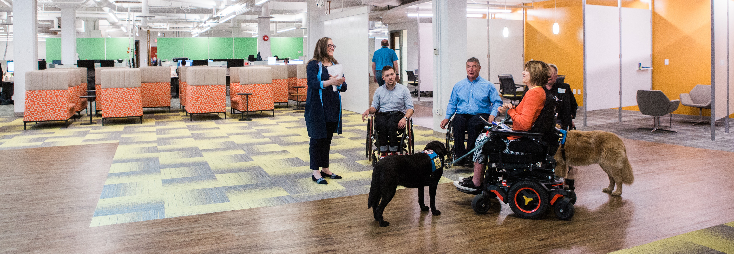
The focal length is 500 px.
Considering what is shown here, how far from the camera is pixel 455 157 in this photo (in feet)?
16.8

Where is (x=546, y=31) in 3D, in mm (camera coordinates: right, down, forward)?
(4374, -2321, 12305)

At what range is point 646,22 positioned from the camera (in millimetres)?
10383

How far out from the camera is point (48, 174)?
511 cm

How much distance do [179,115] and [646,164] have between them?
896cm

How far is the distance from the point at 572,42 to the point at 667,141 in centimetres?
527

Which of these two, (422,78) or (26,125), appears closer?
(26,125)

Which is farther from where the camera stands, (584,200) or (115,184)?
(115,184)

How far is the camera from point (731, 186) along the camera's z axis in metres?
4.38

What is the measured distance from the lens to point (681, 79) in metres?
10.0

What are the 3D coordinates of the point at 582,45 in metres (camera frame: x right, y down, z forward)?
(4.86, -1.84, 11.40)

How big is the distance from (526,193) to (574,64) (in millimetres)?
9260

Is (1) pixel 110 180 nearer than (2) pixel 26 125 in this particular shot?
Yes

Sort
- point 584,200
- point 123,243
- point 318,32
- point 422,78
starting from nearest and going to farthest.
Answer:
1. point 123,243
2. point 584,200
3. point 318,32
4. point 422,78

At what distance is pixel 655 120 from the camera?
9.62 metres

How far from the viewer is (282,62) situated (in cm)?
1933

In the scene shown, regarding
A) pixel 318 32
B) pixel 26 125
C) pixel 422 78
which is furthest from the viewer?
pixel 422 78

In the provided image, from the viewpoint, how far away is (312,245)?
3029 mm

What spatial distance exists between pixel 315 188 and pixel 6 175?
10.6 ft

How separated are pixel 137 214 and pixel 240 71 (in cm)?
666

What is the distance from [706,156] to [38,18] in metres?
25.5

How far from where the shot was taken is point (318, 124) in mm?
4453

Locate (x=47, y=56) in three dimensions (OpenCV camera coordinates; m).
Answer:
(-14.81, -3.28, 23.38)
